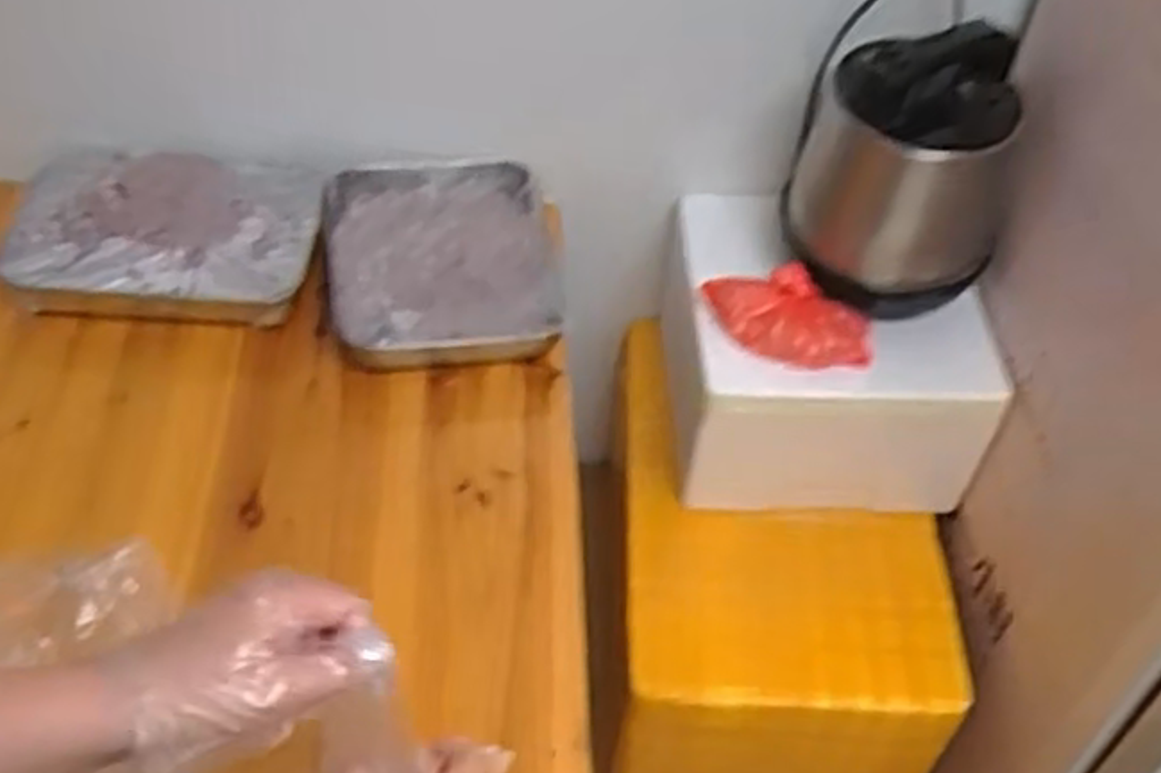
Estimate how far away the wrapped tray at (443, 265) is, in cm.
108.8
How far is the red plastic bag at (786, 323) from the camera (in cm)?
106.5
